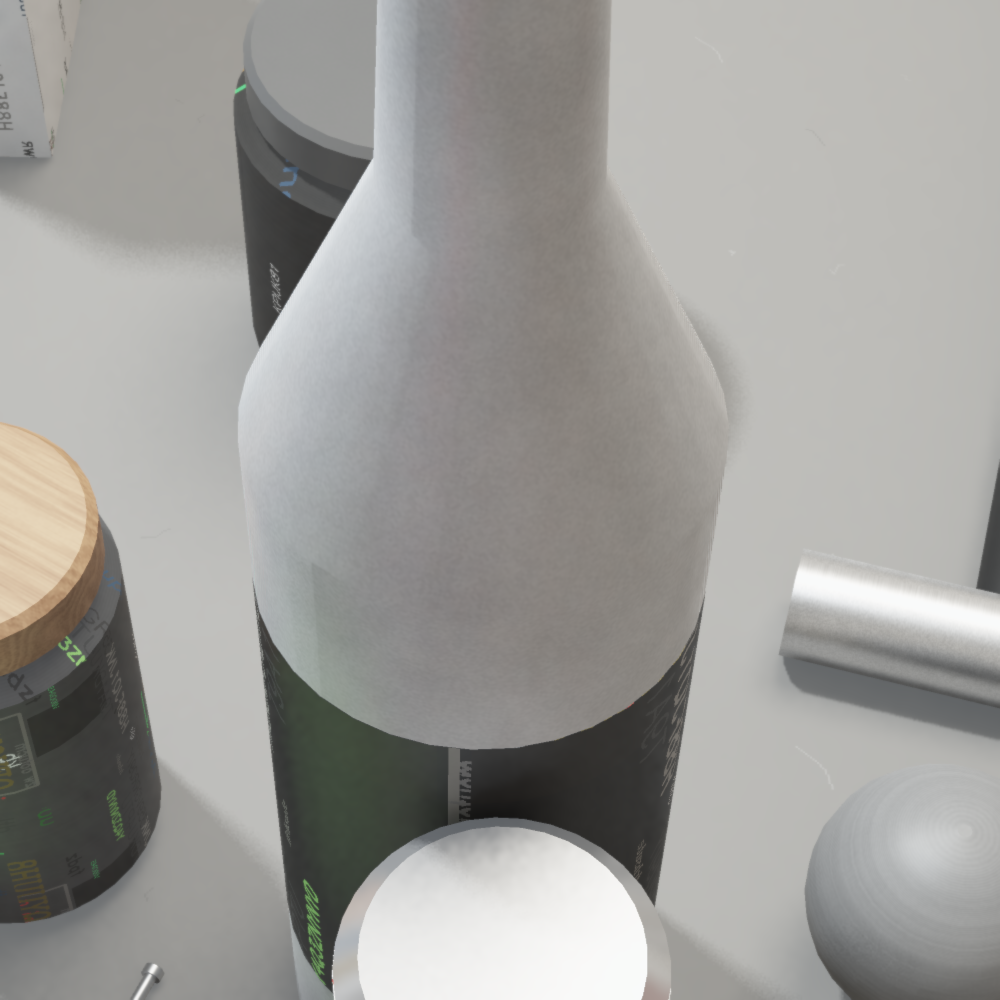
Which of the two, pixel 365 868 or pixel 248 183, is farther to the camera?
pixel 248 183

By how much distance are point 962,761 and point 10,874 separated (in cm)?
22.1

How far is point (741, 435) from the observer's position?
1.925 feet

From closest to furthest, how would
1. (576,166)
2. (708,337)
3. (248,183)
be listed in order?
(576,166), (248,183), (708,337)

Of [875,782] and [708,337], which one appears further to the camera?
[708,337]

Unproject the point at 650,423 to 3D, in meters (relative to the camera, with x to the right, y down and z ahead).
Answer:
(0.022, -0.011, 0.318)

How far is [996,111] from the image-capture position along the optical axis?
0.669 metres

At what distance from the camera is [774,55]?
68.2 centimetres

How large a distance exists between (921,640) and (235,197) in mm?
243

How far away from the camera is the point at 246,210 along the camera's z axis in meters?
0.555

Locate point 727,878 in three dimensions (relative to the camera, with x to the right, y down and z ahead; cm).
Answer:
(5.2, 8.6, 50.4)

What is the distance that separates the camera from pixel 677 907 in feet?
1.638

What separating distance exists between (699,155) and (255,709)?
0.749ft

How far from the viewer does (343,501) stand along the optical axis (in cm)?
31.8

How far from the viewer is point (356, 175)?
51.4 centimetres

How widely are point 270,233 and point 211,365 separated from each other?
6.5cm

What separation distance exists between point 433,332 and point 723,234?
1.132ft

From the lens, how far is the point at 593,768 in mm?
362

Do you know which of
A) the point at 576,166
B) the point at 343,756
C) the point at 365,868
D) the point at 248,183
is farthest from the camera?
the point at 248,183

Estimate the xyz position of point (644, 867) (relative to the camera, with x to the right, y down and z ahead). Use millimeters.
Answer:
(27, 68, 412)

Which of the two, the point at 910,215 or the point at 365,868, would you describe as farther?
the point at 910,215

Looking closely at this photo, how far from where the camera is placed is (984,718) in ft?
1.748

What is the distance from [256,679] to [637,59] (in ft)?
0.823
